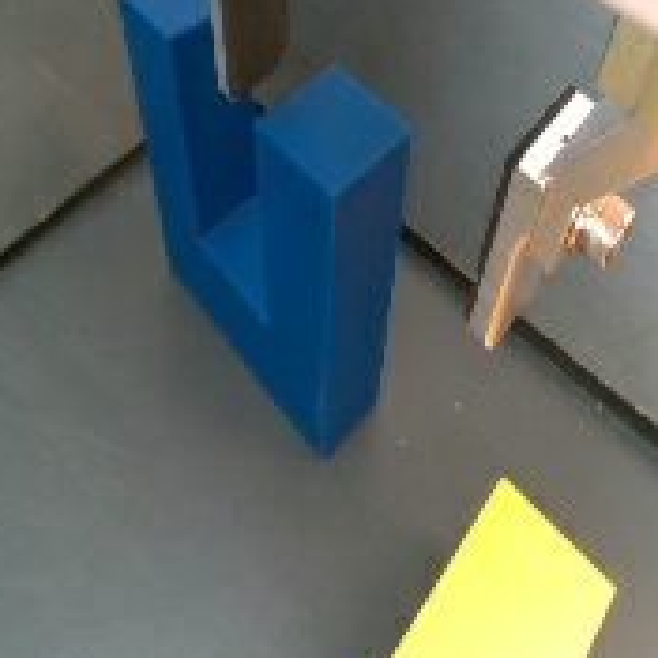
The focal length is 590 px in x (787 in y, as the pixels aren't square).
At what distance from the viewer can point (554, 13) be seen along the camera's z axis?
23.8cm

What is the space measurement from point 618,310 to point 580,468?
0.048 meters

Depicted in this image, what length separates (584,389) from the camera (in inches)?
9.40

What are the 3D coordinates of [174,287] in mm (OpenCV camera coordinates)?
(-67, -14, 256)

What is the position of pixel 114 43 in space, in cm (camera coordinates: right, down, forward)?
(-10.4, -10.4, 27.9)

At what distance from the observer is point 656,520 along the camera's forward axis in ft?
0.704

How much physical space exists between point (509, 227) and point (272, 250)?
0.270 feet

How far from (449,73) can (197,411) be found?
153 mm

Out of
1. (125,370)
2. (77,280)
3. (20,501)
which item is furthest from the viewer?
(77,280)

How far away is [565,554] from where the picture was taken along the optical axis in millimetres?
168

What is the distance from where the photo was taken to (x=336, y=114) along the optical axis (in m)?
0.156

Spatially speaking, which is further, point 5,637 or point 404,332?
point 404,332

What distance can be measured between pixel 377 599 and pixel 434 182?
13.5cm

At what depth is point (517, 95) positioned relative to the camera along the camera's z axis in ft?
0.801

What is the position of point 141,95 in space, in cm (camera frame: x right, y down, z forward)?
(-6.6, -6.1, 20.2)

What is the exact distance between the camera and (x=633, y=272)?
0.738ft

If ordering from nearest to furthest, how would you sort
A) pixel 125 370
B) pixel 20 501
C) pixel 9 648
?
pixel 9 648, pixel 20 501, pixel 125 370

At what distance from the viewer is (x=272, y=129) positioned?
0.152 meters

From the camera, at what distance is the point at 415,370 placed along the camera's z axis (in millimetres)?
241

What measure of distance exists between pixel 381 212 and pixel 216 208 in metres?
0.081

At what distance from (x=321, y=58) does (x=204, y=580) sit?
0.624 ft

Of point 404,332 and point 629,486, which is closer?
point 629,486

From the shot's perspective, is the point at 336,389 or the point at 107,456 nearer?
the point at 336,389
